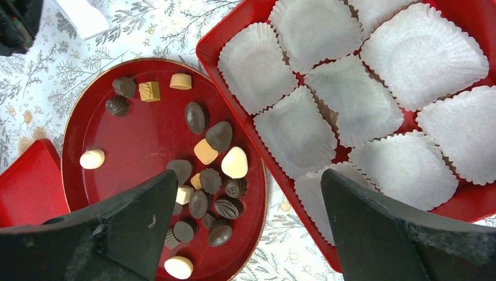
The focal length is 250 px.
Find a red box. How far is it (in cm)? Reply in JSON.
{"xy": [471, 206], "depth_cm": 20.4}
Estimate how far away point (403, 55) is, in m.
0.236
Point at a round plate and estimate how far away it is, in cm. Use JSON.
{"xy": [145, 139], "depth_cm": 33.6}
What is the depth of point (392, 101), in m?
0.238
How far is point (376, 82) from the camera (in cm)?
24.1
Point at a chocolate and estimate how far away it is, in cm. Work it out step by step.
Position in the image: (219, 133)
Opposite edges: (213, 125), (228, 148)
Span in the image = sqrt((228 - 213)^2 + (148 - 125)^2) = 27 px
True span ≈ 3.0 cm
Distance = focal length * true span / span in the image = 250 * 3.0 / 27 = 27.8 cm
